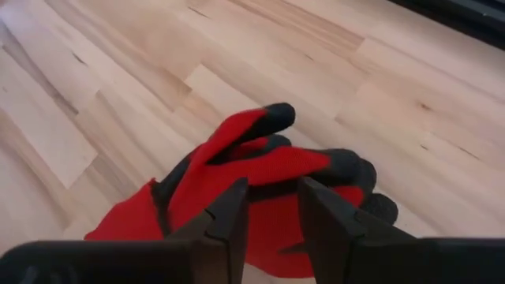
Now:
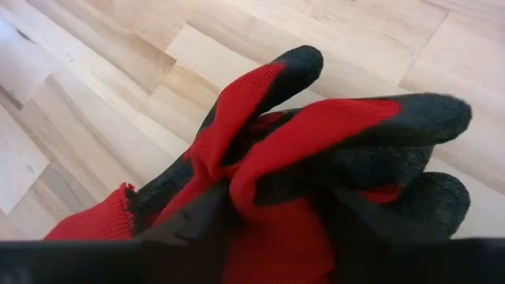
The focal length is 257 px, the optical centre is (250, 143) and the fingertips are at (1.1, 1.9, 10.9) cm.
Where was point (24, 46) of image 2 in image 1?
[79, 67]
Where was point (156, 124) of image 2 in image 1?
[176, 133]
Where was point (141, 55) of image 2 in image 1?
[167, 83]
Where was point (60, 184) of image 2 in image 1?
[105, 169]
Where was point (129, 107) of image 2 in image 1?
[156, 120]
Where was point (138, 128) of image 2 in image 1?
[163, 135]
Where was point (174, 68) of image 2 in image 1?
[190, 94]
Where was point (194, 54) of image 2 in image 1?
[204, 86]
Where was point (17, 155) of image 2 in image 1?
[75, 148]
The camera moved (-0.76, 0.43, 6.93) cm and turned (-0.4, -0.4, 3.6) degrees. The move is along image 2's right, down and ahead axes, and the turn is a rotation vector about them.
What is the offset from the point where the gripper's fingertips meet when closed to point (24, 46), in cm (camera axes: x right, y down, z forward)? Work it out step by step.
In image 1: (79, 67)
Lens distortion: small
With the camera's turn undone = (79, 67) rotated by (0.4, 0.4, -3.6) degrees = (77, 76)
Disparity in x = 77 - 24 = 53 px
Pixels from centre = 77 - 250 = -173 px
Depth = (focal length · move right - pixels from centre · move ahead) / disparity = (257 · (-0.76) - (-173) · 6.93) / 53 = (-195.32 - (-1198.89)) / 53 = 1003.57 / 53 = 18.9 cm
Right of the camera ≈ -16.8 cm
Down from the camera ≈ -7.3 cm
From the fingertips = (right, down, depth) - fingertips = (-16.8, -7.3, 18.9) - (1.1, 1.9, 10.9) = (-17.9, -9.2, 8.0) cm
If I closed now, would that point be between the fingertips? no
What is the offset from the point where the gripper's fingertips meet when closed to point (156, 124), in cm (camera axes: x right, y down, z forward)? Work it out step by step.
In image 1: (176, 133)
Lens distortion: small
With the camera's turn undone = (176, 133) rotated by (0.4, 0.4, -3.6) degrees = (177, 136)
Disparity in x = 177 - 156 = 21 px
Pixels from centre = 177 - 250 = -73 px
Depth = (focal length · move right - pixels from centre · move ahead) / disparity = (257 · (-0.76) - (-73) · 6.93) / 21 = (-195.32 - (-505.89)) / 21 = 310.57 / 21 = 14.8 cm
Right of the camera = (x - centre x) · depth / focal length = (156 - 250) · 14.8 / 257 = -5.4 cm
Down from the camera = (y - centre y) · depth / focal length = (124 - 143) · 14.8 / 257 = -1.1 cm
From the fingertips = (right, down, depth) - fingertips = (-5.4, -1.1, 14.8) - (1.1, 1.9, 10.9) = (-6.5, -3.0, 3.9) cm
If I closed now, would that point be between the fingertips? no
